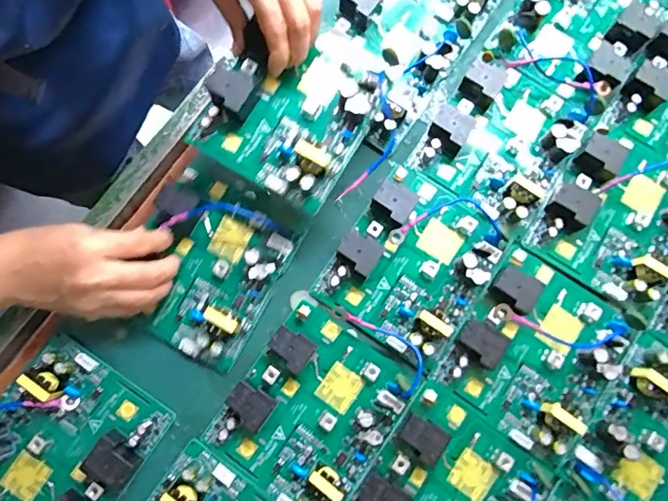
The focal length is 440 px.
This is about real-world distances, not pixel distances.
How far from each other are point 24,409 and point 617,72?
54.8 centimetres

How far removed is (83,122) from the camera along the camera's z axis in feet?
1.689

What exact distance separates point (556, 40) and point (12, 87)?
48.2 cm

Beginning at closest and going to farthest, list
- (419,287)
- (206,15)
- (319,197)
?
1. (319,197)
2. (419,287)
3. (206,15)

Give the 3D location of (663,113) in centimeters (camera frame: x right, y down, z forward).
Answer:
(28.3, -11.8, 37.7)

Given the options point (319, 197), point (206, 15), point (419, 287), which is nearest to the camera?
point (319, 197)

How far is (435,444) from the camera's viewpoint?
0.312 meters

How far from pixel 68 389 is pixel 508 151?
0.395 meters

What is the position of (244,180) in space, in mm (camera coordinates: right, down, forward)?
(-75, -59, 370)

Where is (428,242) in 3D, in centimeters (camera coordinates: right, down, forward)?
(7.8, -0.7, 36.0)

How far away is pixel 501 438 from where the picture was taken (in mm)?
332

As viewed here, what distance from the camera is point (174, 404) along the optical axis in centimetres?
33.9

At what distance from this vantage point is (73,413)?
33.0cm

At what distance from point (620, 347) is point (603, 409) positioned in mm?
49

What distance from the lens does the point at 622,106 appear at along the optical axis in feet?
1.241

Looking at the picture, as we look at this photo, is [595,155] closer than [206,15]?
Yes

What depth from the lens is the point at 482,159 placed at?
374 mm

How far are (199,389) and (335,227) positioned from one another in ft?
0.548

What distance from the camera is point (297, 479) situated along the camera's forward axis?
325mm

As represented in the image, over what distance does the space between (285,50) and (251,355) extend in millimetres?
227

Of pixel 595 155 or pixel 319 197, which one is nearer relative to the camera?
pixel 319 197

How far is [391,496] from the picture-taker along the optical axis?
0.996 feet
